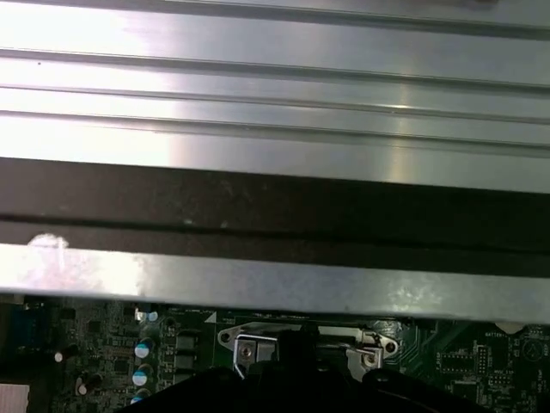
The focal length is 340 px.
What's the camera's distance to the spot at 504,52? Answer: ~8.8 in
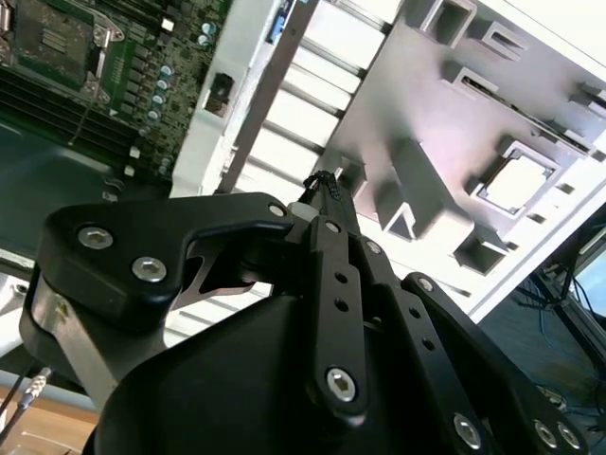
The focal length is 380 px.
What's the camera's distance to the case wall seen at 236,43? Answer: ~6.4 in
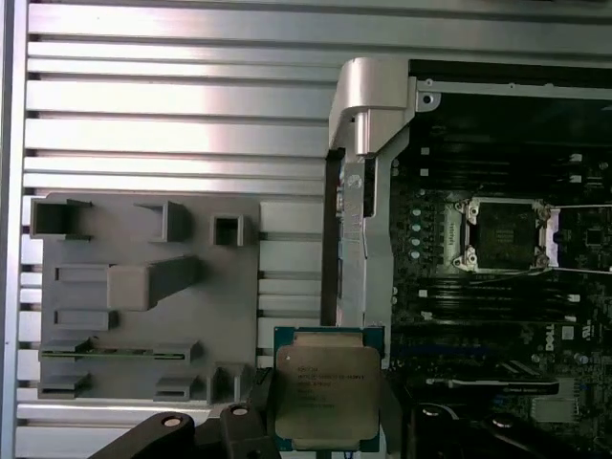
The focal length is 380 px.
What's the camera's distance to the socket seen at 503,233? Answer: ~14.7 in
